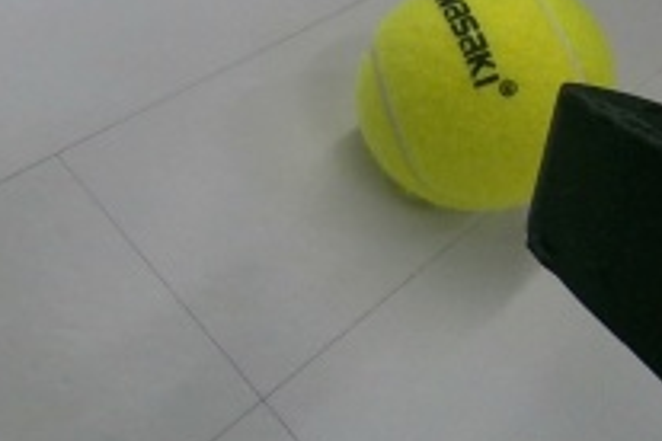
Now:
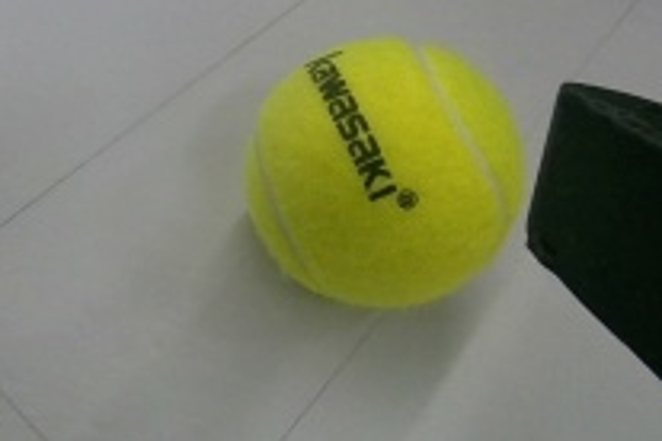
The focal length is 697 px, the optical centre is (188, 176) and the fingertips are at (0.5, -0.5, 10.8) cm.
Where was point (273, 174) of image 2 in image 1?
[387, 69]
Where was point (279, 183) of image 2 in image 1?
[392, 77]
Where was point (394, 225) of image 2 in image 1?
[494, 111]
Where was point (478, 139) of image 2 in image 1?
[575, 46]
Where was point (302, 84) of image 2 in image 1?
[419, 0]
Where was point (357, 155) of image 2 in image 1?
[466, 49]
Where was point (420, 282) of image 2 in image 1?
[511, 171]
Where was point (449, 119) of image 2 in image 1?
[551, 26]
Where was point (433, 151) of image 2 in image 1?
[535, 49]
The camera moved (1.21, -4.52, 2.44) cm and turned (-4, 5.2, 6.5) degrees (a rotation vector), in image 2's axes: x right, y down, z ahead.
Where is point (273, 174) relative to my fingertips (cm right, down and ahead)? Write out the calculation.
In image 1: (387, 69)
Lens distortion: small
With the camera's turn undone = (387, 69) rotated by (4, -5.2, -6.5) degrees = (307, 3)
Parallax in y = 3 - 174 = -171 px
Pixels from centre = 3 - 176 = -173 px
Depth = (focal length · move down - pixels from centre · move ahead) / parallax = (697 · (-4.52) - (-173) · 2.44) / (-171) = (-3150.44 - (-422.12)) / (-171) = -2728.32 / (-171) = 16.0 cm
Right of the camera = (x - centre x) · depth / focal length = (273 - 188) · 16.0 / 697 = 2.0 cm
Down from the camera = (y - centre y) · depth / focal length = (174 - 176) · 16.0 / 697 = 0.0 cm
From the fingertips = (right, down, depth) - fingertips = (2.0, 0.0, 16.0) - (0.5, -0.5, 10.8) = (1.5, 0.5, 5.2) cm
Between the fingers? no
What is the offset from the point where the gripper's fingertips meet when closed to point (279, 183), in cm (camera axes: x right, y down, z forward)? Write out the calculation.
In image 1: (392, 77)
Lens distortion: small
With the camera's turn undone = (392, 77) rotated by (4, -5.2, -6.5) degrees = (312, 11)
Parallax in y = 11 - 183 = -172 px
Pixels from centre = 11 - 176 = -165 px
Depth = (focal length · move down - pixels from centre · move ahead) / parallax = (697 · (-4.52) - (-165) · 2.44) / (-172) = (-3150.44 - (-402.6)) / (-172) = -2747.84 / (-172) = 16.0 cm
Right of the camera = (x - centre x) · depth / focal length = (279 - 188) · 16.0 / 697 = 2.1 cm
Down from the camera = (y - centre y) · depth / focal length = (183 - 176) · 16.0 / 697 = 0.2 cm
From the fingertips = (right, down, depth) - fingertips = (2.1, 0.2, 16.0) - (0.5, -0.5, 10.8) = (1.6, 0.7, 5.2) cm
Between the fingers? no
